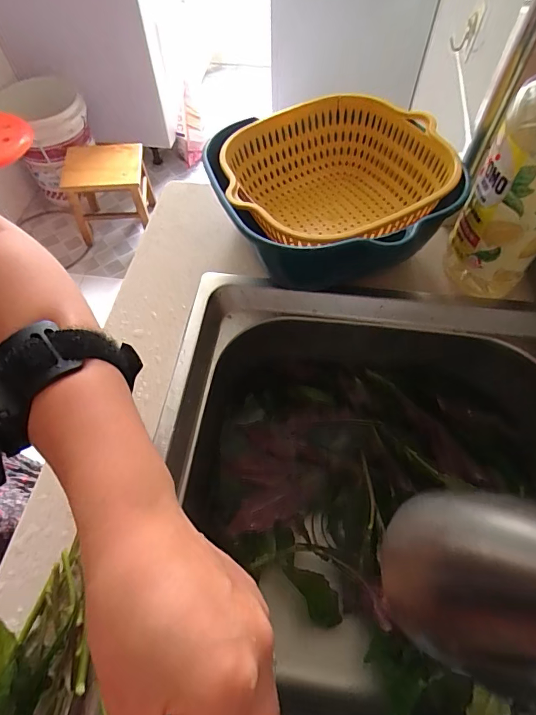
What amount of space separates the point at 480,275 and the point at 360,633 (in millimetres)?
404

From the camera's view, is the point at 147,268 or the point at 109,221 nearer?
the point at 147,268

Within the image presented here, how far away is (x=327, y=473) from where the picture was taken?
0.464 meters

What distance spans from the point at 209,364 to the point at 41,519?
20.4 cm

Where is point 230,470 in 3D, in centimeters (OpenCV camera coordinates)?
(-4.2, 12.7, 46.3)

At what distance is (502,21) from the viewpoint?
0.500 meters

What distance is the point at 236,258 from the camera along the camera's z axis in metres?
0.493

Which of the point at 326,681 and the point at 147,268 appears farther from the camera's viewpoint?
the point at 147,268

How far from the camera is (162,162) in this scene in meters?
1.941

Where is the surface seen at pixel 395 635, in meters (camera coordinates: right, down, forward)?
(0.120, 0.260, 0.385)

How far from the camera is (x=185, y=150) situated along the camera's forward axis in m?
1.913

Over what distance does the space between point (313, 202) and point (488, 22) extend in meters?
0.290

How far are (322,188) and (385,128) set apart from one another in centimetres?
10.2

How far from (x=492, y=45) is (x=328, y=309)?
42.2 centimetres

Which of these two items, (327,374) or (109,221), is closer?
(327,374)

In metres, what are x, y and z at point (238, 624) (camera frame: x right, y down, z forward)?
(-0.012, 0.108, 0.166)

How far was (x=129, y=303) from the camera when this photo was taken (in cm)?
47.1

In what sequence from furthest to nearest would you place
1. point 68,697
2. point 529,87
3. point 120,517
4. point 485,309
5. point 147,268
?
point 147,268 > point 485,309 > point 529,87 > point 68,697 > point 120,517

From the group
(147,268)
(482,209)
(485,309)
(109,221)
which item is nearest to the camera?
(482,209)

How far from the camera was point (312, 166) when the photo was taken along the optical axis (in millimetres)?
554

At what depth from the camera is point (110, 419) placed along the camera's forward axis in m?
0.203

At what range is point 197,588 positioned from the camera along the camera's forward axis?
0.558 feet

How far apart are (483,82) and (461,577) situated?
0.736 m
